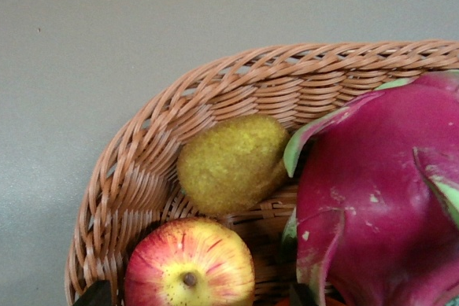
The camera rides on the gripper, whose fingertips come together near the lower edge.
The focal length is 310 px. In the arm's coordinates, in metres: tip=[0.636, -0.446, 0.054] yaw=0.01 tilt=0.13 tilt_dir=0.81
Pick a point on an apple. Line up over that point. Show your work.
Apple: pixel (190, 272)
Going straight down, the gripper lands at: (201, 300)
Error right in the image ≈ -0.005 m
Error up in the image ≈ 0.019 m
Image right, in the arm's axes = (cos(yaw), sin(yaw)) = (cos(0.01), sin(0.01)) = (1.000, 0.010)
Image up, in the arm's axes = (-sin(yaw), cos(yaw)) = (-0.010, 1.000)
Move = error right * image right + error up * image up = -0.005 * (1.000, 0.010) + 0.019 * (-0.010, 1.000) = (-0.005, 0.019) m
New position = tip + move = (0.636, -0.446) + (-0.005, 0.019) = (0.631, -0.427) m
Length of the move = sqrt((-0.005)^2 + 0.019^2) = 0.01965 m
Lined up to begin with (within 0.02 m)? 0.01965 < 0.02, so yes
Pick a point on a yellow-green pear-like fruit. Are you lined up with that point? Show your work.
Yellow-green pear-like fruit: pixel (231, 167)
Going straight down, the gripper lands at: (201, 300)
Error right in the image ≈ 0.017 m
Error up in the image ≈ 0.071 m
Image right, in the arm's axes = (cos(yaw), sin(yaw)) = (cos(0.01), sin(0.01)) = (1.000, 0.010)
Image up, in the arm's axes = (-sin(yaw), cos(yaw)) = (-0.010, 1.000)
Move = error right * image right + error up * image up = 0.017 * (1.000, 0.010) + 0.071 * (-0.010, 1.000) = (0.016, 0.071) m
New position = tip + move = (0.636, -0.446) + (0.016, 0.071) = (0.652, -0.375) m
Length of the move = sqrt(0.016^2 + 0.071^2) = 0.073 m
Lined up (within 0.02 m)? 0.073 >= 0.02, so no
